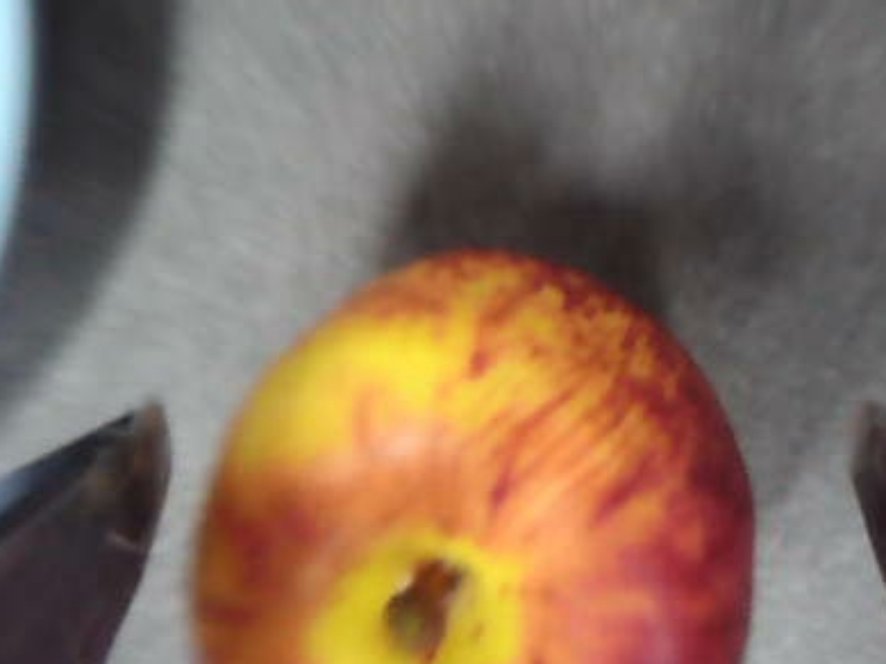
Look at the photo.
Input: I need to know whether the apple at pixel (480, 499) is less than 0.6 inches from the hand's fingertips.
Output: no
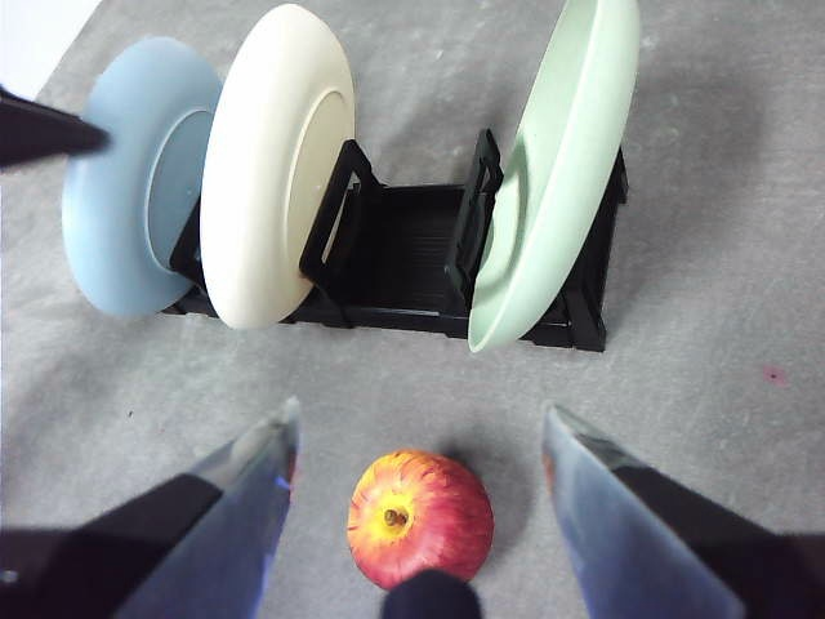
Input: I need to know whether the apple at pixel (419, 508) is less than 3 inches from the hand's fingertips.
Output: no
